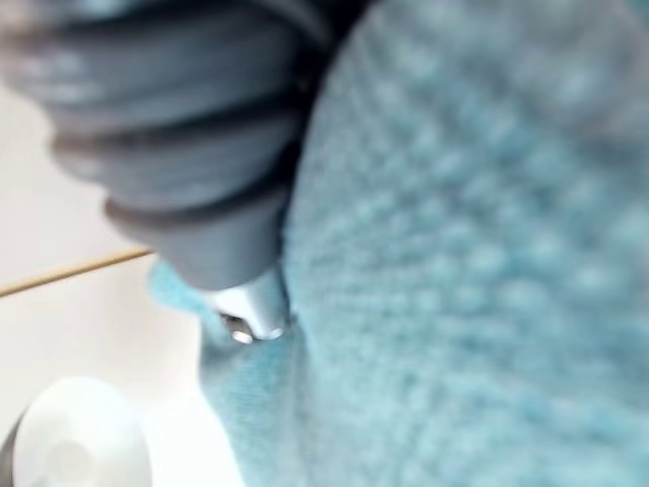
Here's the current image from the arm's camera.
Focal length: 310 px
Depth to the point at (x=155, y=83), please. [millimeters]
41 millimeters

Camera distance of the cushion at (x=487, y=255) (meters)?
0.035 meters

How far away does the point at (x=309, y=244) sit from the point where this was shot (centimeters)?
5.8 centimeters

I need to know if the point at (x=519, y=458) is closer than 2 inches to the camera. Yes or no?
yes

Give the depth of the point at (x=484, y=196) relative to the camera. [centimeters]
3.5 centimeters

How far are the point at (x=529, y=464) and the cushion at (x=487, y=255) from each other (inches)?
0.9 inches

